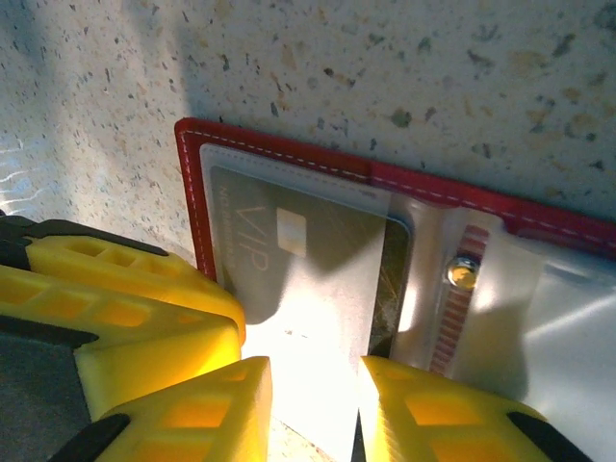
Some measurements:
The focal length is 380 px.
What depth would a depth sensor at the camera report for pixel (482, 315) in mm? 70
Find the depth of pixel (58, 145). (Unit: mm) 176
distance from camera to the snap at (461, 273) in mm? 70
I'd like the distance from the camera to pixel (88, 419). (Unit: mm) 75
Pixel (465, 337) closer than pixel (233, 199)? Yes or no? Yes
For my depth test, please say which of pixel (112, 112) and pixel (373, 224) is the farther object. pixel (112, 112)
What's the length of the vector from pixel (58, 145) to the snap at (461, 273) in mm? 188
